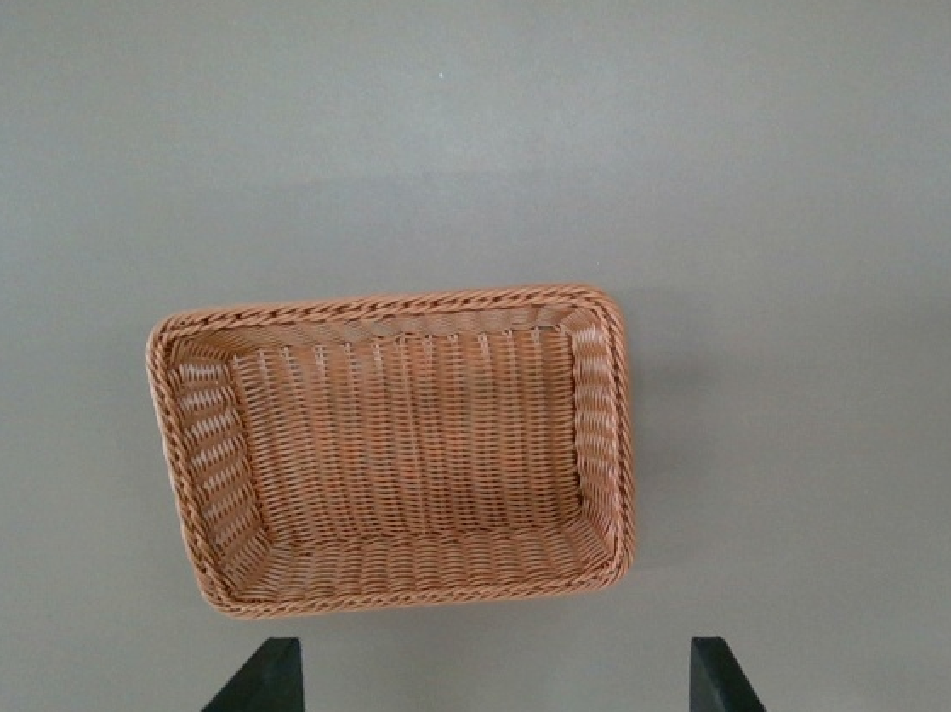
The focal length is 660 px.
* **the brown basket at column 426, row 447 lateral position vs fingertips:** 8.5 cm to the left
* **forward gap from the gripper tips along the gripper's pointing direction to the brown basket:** 38.8 cm
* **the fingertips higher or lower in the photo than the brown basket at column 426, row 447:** lower
